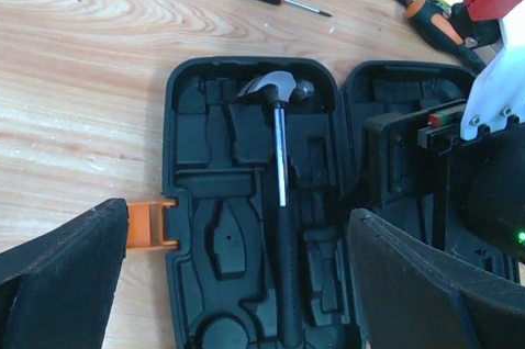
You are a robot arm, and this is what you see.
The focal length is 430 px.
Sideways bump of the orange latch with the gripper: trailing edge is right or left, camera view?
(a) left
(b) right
b
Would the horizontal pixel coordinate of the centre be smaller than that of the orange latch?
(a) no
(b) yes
a
